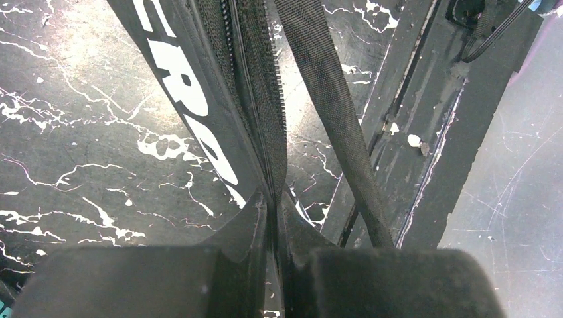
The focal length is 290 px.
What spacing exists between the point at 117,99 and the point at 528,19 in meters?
0.439

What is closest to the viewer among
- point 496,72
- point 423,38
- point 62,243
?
point 62,243

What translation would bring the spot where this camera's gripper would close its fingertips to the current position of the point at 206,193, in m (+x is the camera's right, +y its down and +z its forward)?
(-0.066, 0.013, 0.134)

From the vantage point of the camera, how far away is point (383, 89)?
30.2 cm

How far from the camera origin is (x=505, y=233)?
0.373m

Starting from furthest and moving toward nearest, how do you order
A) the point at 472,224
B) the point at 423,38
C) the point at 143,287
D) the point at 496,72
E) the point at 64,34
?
the point at 472,224 → the point at 496,72 → the point at 423,38 → the point at 64,34 → the point at 143,287

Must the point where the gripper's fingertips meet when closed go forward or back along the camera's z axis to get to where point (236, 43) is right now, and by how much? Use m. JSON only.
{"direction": "back", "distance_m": 0.048}

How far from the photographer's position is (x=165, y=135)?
266 mm

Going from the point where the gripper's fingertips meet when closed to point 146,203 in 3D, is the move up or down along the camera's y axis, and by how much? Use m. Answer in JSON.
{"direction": "down", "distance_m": 0.022}

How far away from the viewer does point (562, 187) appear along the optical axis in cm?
37.8

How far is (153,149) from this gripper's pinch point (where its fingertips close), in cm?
16.4

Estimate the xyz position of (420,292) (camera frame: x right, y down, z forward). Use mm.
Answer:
(15, 14, 30)

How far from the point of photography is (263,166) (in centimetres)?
11.9

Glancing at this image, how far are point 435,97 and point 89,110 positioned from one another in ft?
1.136

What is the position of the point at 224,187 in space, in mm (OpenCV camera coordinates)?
(-51, 25, 286)

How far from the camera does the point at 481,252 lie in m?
0.370

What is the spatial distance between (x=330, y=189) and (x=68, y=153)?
0.252 meters

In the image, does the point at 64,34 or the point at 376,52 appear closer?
the point at 64,34

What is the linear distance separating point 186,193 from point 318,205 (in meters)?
0.137

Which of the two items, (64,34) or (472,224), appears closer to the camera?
(64,34)

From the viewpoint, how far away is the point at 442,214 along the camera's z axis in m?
0.344

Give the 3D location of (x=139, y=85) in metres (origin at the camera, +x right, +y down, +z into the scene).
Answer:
(-0.121, -0.068, 0.253)

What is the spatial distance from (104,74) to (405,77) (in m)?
0.293

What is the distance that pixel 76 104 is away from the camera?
246 millimetres

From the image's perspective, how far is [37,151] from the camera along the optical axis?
0.809 feet

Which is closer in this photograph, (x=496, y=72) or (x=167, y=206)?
(x=167, y=206)

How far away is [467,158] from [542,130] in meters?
0.112
